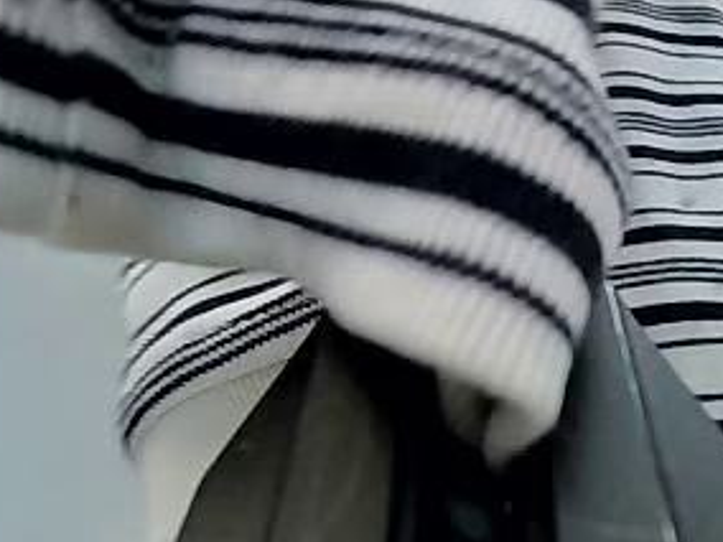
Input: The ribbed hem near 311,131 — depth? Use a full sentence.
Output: The camera is separated from the ribbed hem near 311,131 by 64 mm.
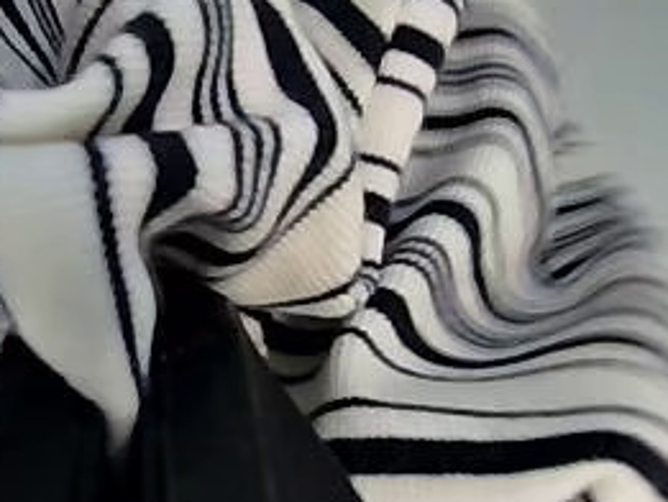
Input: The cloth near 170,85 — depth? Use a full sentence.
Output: The camera is separated from the cloth near 170,85 by 75 mm.
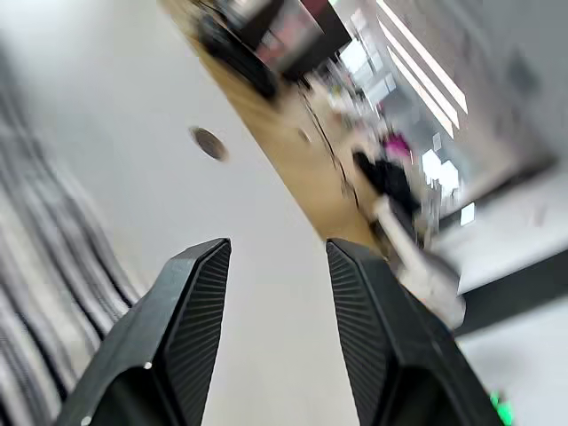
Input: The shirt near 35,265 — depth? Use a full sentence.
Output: The camera is separated from the shirt near 35,265 by 132 mm.
